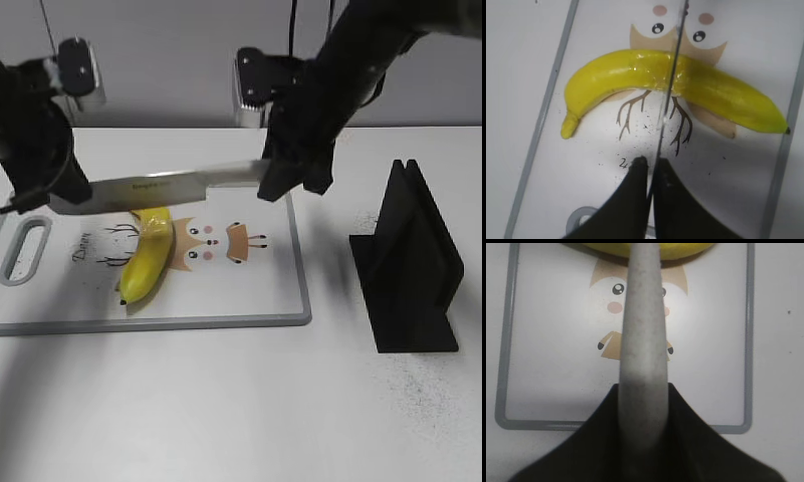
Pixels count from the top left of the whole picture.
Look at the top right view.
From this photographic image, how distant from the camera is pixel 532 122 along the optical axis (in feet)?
0.79

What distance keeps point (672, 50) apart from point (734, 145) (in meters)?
0.10

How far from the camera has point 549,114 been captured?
234 millimetres

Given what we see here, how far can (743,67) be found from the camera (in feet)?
0.70

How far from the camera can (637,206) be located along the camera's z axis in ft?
0.25

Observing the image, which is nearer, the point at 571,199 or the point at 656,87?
the point at 656,87

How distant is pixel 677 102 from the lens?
218 mm

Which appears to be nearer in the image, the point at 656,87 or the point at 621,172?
the point at 656,87

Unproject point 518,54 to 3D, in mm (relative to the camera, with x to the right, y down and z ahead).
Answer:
(-129, -58, 248)

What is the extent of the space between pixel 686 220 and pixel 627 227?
0.66 inches

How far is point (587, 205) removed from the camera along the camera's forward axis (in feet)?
0.74

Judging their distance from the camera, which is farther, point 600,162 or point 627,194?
point 600,162

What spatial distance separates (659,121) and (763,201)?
4.29 inches

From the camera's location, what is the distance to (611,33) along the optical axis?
9.10 inches

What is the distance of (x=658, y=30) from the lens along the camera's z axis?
22.4 cm

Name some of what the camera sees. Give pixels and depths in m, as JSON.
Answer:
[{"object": "banana", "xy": [635, 74], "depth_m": 0.193}]

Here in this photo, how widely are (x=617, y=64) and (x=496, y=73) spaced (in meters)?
0.14

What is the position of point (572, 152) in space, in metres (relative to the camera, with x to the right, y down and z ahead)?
(-0.069, 0.038, 0.229)
